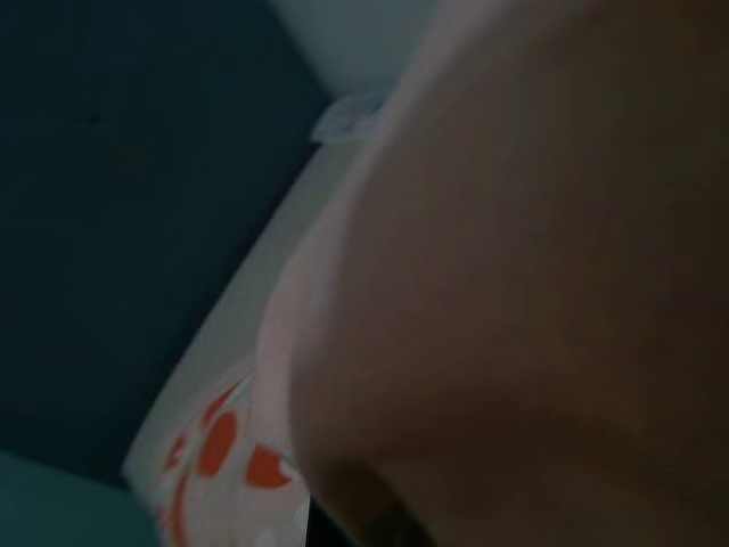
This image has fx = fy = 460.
Relative to the camera, the surface at (336,489) sits at a depth of 8 cm.
The estimated distance from the surface at (342,130) to the surface at (393,517) is 88 cm.
From the look of it, the surface at (393,517) is 7 cm from the camera.
The vector from the surface at (326,487) to the surface at (351,515) has a length of 1 cm.
Out of the surface at (342,130) and the surface at (355,514), the one further from the camera is the surface at (342,130).
The estimated depth of the surface at (326,487) from the camera is 8 cm.
The Euclidean distance from the surface at (355,514) to the surface at (696,520) measures 14 cm.
Comparing the surface at (696,520) and the surface at (351,515), the smaller distance from the camera belongs to the surface at (351,515).
